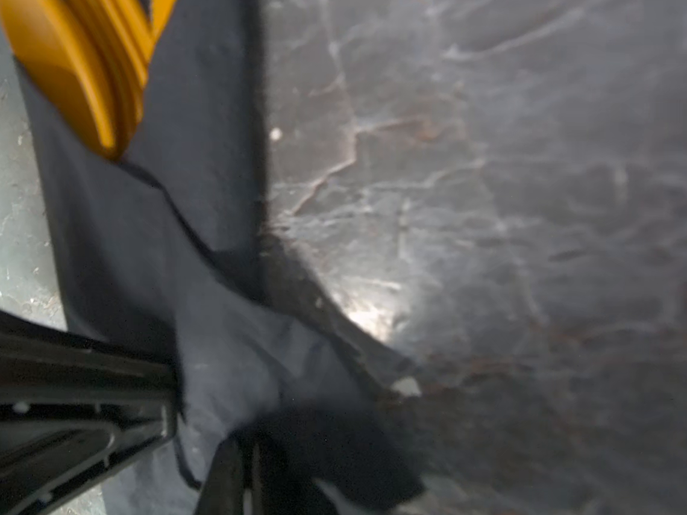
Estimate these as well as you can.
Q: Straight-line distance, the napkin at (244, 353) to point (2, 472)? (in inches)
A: about 2.5 in
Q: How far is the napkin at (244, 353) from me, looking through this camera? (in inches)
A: about 3.3 in
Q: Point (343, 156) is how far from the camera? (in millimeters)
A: about 68 mm
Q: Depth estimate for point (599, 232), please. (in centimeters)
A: about 5.7 cm
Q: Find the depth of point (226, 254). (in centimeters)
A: about 8.0 cm
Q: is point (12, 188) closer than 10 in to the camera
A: yes
